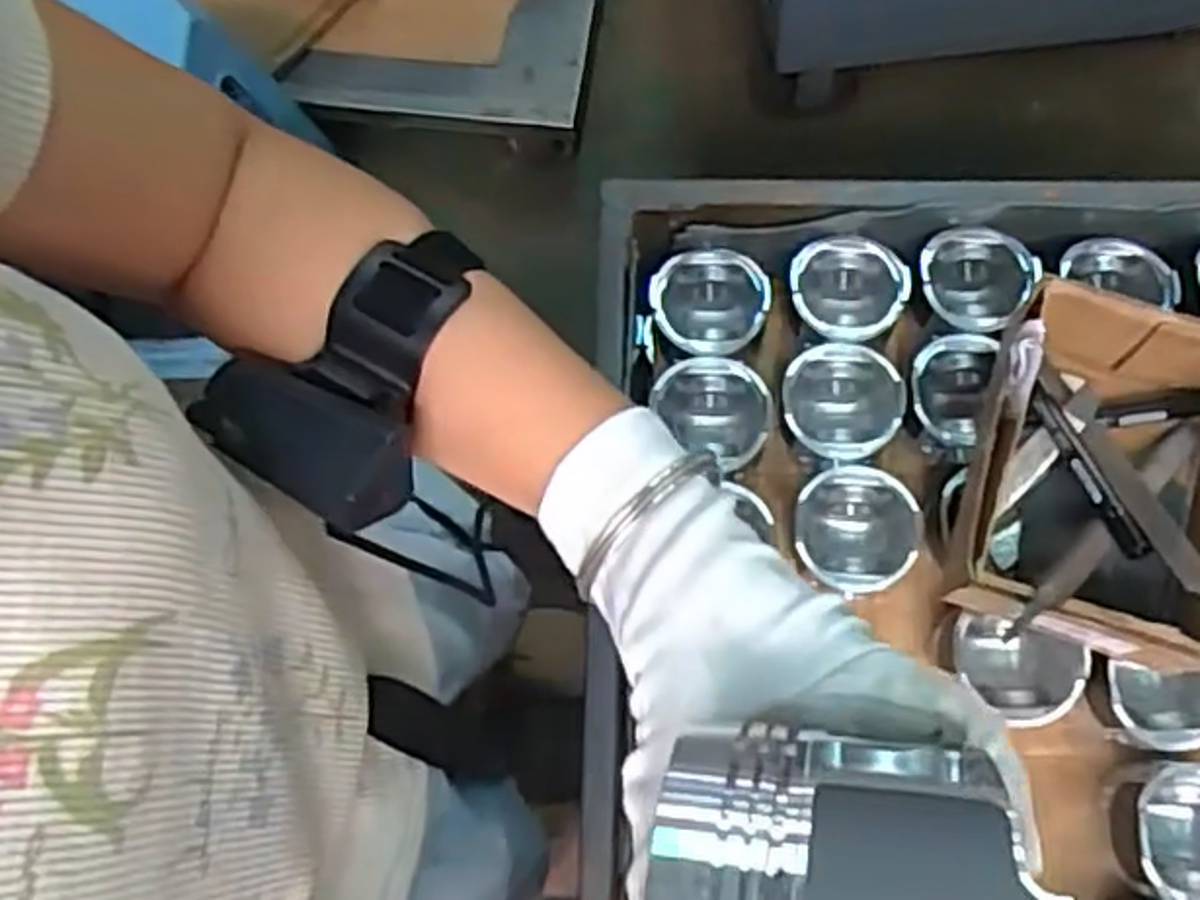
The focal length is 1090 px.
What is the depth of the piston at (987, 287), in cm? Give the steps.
Endpoints: (919, 273), (1042, 273)
Physical span ≈ 9.2 cm
Span in pixels = 1042 − 919 = 123 px
Distance = focal length × physical span / span in pixels = 1090 × 9.2 / 123 = 81.5 cm
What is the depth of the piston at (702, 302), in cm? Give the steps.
Endpoints: (647, 301), (771, 301)
Physical span ≈ 9.2 cm
Span in pixels = 771 − 647 = 124 px
Distance = focal length × physical span / span in pixels = 1090 × 9.2 / 124 = 80.9 cm
